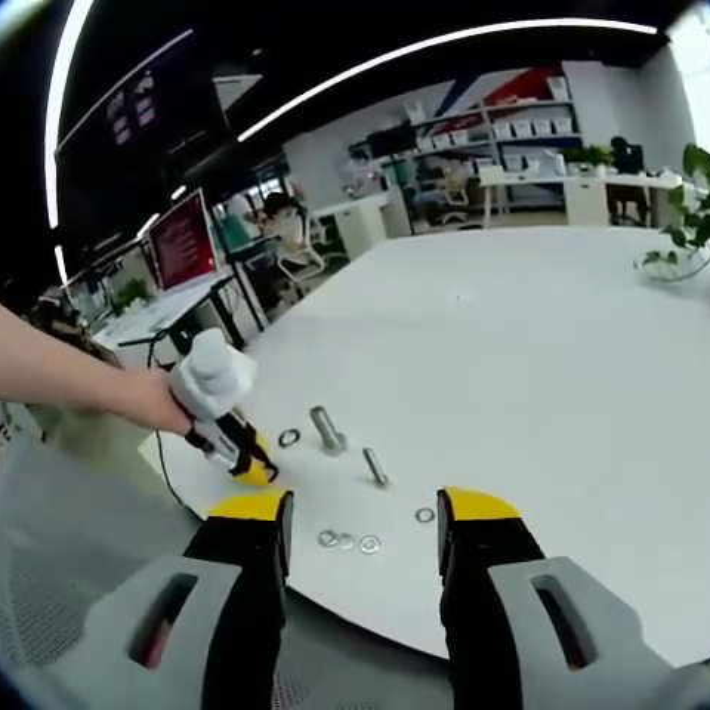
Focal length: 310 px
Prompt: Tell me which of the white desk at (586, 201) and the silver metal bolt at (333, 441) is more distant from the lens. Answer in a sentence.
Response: I'd go with the white desk.

